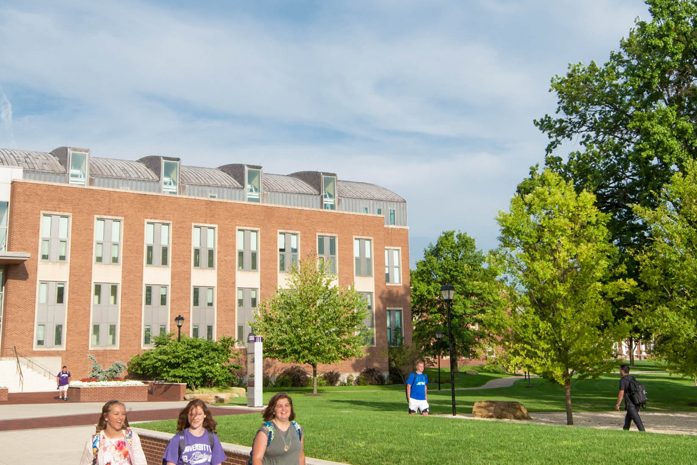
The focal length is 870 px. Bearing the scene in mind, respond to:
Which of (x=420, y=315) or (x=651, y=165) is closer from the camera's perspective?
(x=651, y=165)

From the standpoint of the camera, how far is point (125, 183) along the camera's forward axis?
5608cm

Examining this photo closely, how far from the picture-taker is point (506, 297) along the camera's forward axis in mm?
24629

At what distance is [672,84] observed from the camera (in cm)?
3316

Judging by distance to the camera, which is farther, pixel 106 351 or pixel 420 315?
pixel 420 315

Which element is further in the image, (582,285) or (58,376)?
(58,376)

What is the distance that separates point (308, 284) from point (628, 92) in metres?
20.3

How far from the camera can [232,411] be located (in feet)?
88.6

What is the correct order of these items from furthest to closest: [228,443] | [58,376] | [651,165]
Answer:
[58,376] → [651,165] → [228,443]

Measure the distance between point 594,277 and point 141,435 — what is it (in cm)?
1287

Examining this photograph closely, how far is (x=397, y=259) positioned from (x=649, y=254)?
122 ft

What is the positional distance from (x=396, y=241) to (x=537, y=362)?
3774 cm

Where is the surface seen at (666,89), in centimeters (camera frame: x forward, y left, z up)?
(3311, -1223, 555)

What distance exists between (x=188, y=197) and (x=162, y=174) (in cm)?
377

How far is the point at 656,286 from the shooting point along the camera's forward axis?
23.3 m

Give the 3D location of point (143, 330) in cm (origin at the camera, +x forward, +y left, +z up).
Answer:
(5040, 1170, -544)

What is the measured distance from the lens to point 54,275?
48.1 m

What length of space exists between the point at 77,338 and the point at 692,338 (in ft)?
115

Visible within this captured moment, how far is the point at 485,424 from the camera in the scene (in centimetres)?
1664

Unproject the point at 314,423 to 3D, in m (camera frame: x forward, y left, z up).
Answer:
(17.55, 0.66, -3.72)

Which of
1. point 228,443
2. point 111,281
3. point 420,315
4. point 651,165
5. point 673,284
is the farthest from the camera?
point 420,315

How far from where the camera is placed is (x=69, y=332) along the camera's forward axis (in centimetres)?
4803

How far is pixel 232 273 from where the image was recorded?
2129 inches
